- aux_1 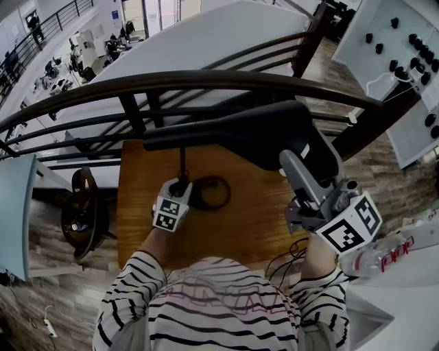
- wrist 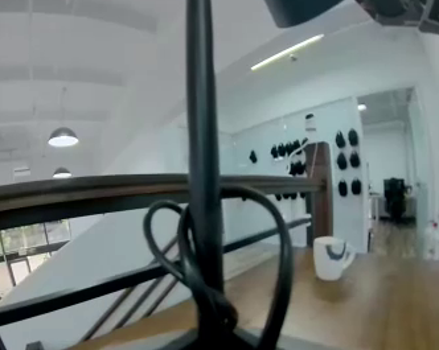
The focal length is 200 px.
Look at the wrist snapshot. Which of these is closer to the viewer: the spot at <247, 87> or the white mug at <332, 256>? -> the white mug at <332, 256>
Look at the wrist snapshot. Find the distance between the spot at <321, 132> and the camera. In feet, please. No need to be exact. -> 12 feet
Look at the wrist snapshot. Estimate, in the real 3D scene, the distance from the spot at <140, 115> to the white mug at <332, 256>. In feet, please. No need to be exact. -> 14 feet
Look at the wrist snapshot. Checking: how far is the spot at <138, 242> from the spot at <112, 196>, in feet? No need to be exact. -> 6 feet
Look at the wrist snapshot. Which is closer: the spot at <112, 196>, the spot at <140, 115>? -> the spot at <112, 196>
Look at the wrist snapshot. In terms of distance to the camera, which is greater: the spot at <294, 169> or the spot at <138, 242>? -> the spot at <294, 169>
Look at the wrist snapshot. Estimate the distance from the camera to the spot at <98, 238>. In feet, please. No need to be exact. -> 6 feet
